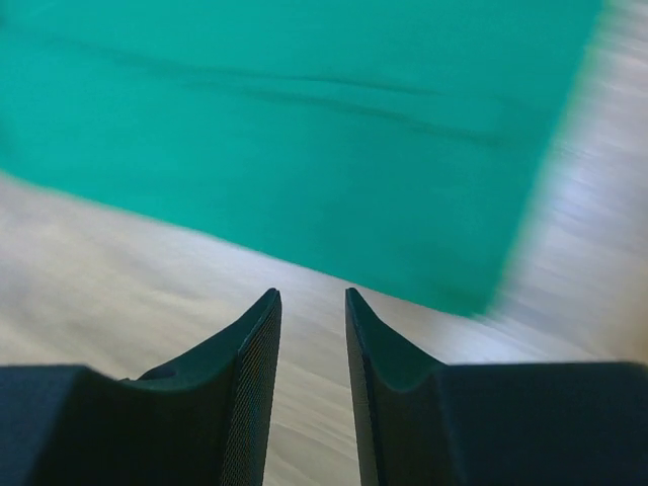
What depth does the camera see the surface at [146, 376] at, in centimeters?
7.3 cm

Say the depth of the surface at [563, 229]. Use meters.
0.186 m

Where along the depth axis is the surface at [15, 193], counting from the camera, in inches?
11.2 in

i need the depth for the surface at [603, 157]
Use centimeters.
17.6 cm

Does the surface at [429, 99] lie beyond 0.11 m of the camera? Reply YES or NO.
YES

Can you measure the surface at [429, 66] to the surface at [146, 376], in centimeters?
17.8 cm

